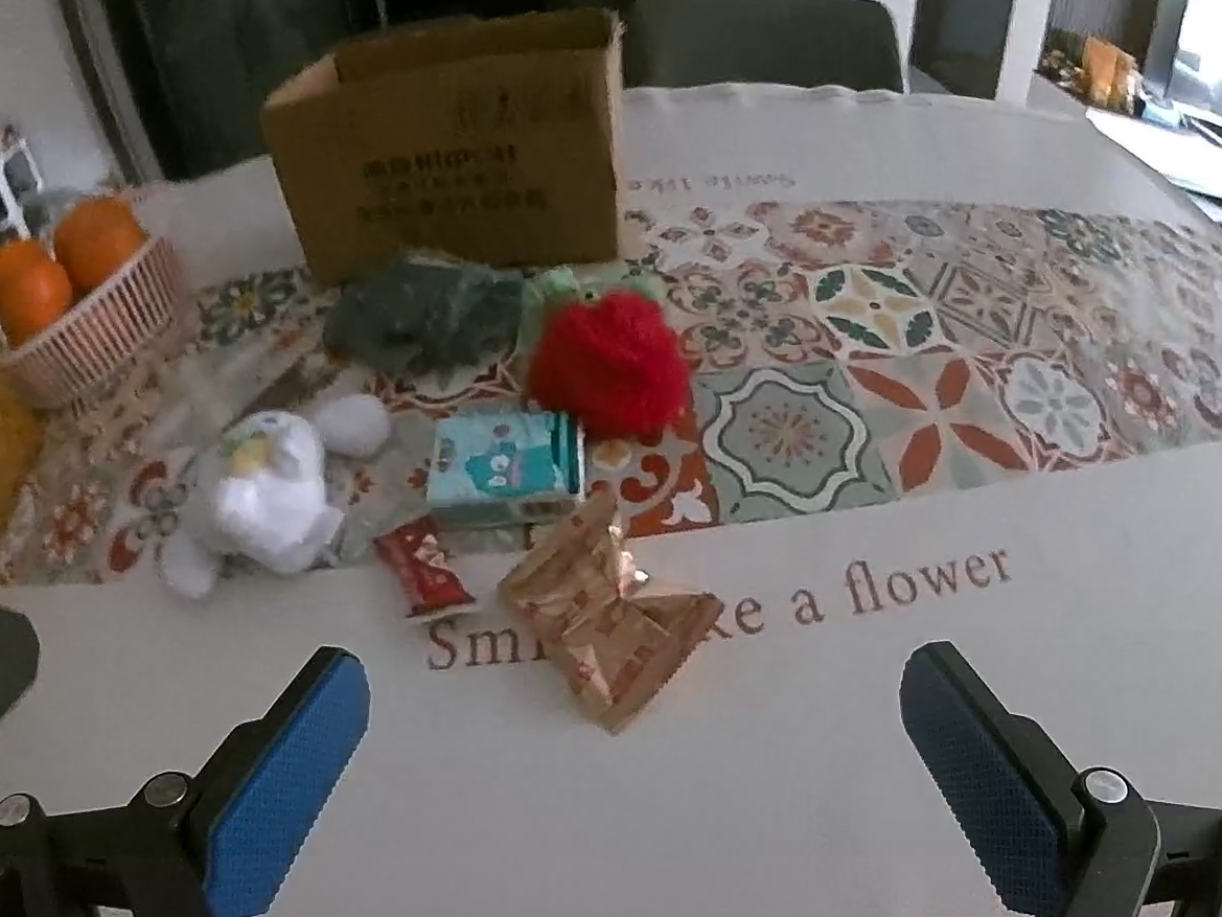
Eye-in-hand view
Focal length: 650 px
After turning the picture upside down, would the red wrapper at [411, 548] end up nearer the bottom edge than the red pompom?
no
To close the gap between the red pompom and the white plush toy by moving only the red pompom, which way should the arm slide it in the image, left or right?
left
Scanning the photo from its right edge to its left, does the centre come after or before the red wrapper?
before
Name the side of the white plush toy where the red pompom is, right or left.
right
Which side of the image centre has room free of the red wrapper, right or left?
right
